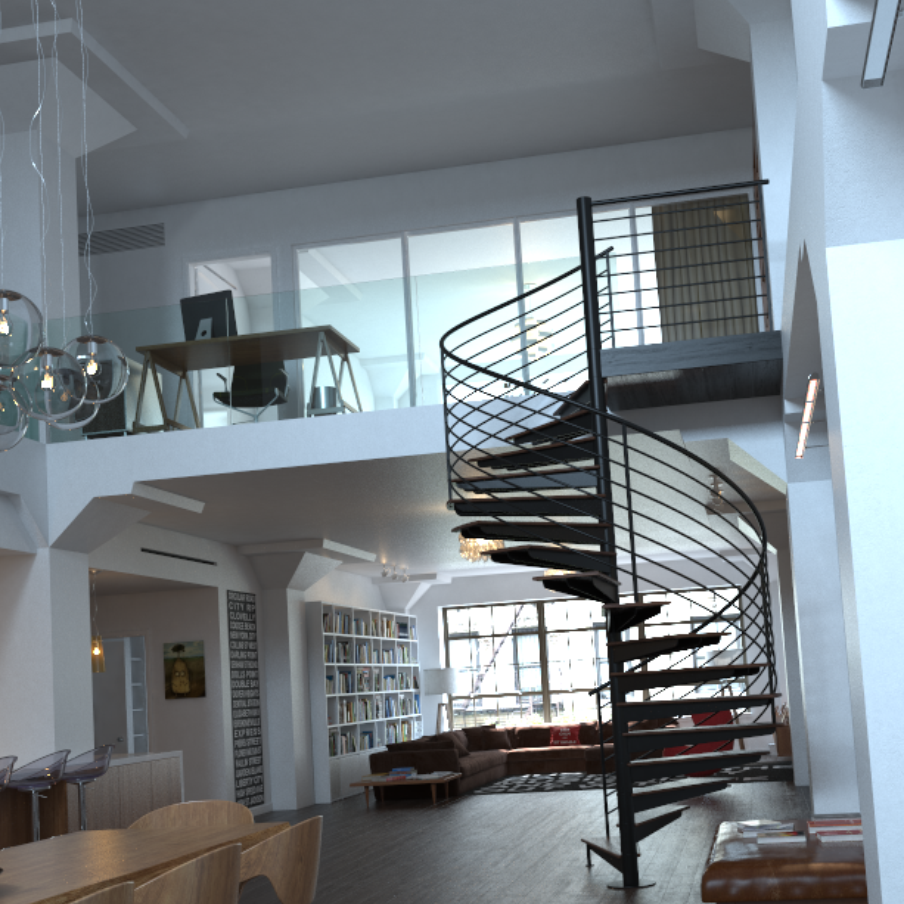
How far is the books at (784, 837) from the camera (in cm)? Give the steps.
Opposite edges: (756, 837), (806, 839)
Physical span: about 23.8 cm
Span in the image = sqrt((806 - 756)^2 + (839 - 837)^2) = 50 px
Focal length: about 1310 px
Distance = focal length * physical span / span in the image = 1310 * 23.8 / 50 = 623.6 cm
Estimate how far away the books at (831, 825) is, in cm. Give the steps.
Opposite edges: (807, 828), (861, 825)
Physical span: about 26.6 cm
Span in the image = sqrt((861 - 807)^2 + (828 - 825)^2) = 54 px
Distance = focal length * physical span / span in the image = 1310 * 26.6 / 54 = 645.3 cm
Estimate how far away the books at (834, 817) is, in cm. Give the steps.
Opposite edges: (812, 816), (861, 817)
Physical span: about 25.5 cm
Span in the image = sqrt((861 - 812)^2 + (817 - 816)^2) = 49 px
Distance = focal length * physical span / span in the image = 1310 * 25.5 / 49 = 681.7 cm
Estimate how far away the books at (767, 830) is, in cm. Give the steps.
Opposite edges: (742, 835), (799, 833)
Physical span: about 28.5 cm
Span in the image = sqrt((799 - 742)^2 + (835 - 833)^2) = 57 px
Distance = focal length * physical span / span in the image = 1310 * 28.5 / 57 = 655.0 cm
